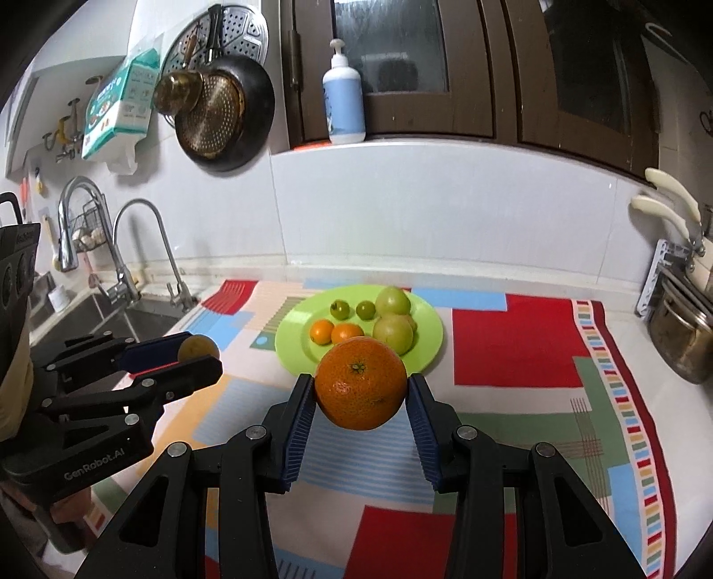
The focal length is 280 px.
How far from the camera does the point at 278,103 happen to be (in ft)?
1.212

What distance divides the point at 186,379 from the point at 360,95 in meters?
0.431

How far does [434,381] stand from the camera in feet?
0.961

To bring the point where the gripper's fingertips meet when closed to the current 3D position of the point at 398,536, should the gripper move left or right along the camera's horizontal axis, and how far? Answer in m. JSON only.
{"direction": "right", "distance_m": 0.028}

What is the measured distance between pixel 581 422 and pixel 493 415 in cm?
11.2

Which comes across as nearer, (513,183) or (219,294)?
(513,183)

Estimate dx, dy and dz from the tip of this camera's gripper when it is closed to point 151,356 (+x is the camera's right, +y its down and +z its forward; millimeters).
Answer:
(-131, -5, 4)

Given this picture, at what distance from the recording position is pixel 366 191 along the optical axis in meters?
0.396

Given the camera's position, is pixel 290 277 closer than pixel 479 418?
No

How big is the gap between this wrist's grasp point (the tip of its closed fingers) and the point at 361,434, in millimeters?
143

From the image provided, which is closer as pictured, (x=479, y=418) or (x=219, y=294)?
(x=479, y=418)

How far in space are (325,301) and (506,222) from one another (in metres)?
0.309

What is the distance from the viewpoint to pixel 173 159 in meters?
0.421

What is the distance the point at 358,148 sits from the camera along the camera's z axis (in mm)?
361

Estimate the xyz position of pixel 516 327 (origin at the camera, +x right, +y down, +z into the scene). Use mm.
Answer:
(225, 30, 349)

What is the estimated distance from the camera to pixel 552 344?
312 mm

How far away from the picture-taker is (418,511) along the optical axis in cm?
17.3

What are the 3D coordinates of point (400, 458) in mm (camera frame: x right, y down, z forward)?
(36, 137, 218)

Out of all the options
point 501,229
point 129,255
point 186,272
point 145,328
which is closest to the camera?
point 501,229

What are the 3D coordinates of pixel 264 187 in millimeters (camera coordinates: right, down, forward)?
(-166, -207, 427)

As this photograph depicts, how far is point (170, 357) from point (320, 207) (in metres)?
0.349

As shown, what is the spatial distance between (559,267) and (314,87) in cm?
52.7

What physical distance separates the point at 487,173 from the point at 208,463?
0.429 metres

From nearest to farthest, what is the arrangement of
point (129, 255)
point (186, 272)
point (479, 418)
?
point (479, 418) → point (186, 272) → point (129, 255)

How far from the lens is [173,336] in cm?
14.6

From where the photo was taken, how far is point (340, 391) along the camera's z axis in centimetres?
10.2

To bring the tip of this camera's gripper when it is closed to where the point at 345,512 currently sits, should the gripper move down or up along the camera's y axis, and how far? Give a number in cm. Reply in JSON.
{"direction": "down", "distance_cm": 13.1}
